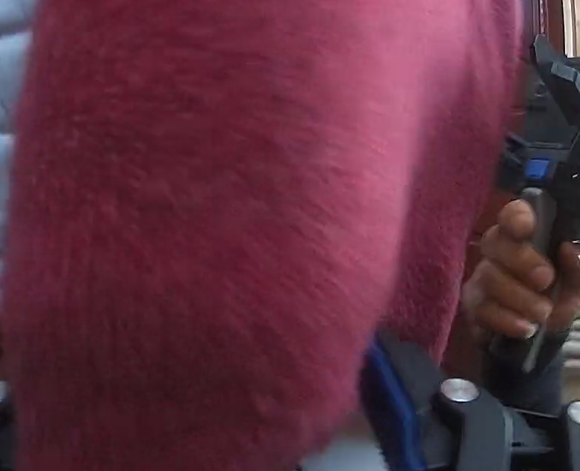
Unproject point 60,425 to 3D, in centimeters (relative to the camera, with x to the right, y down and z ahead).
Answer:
(-3.7, 3.3, 6.6)

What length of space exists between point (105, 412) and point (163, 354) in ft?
0.049

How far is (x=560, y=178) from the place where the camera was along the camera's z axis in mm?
238

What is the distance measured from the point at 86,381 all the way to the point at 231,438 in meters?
0.025

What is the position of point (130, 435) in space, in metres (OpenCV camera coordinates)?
(-0.025, 0.034, 0.068)

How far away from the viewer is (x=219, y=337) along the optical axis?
0.222ft

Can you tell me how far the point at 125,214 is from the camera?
6.5 centimetres

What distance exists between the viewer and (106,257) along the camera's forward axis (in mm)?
65

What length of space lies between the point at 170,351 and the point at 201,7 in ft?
0.174

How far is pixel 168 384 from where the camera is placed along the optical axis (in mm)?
68

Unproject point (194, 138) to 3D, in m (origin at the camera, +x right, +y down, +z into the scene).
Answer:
(-0.014, -0.014, 0.066)

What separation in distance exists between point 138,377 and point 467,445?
56 mm

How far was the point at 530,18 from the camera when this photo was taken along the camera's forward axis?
1078mm

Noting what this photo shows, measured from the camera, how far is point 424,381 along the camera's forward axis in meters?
0.091

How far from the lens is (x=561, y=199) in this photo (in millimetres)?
240

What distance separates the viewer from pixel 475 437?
0.071m

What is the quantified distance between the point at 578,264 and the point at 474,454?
8.83 inches
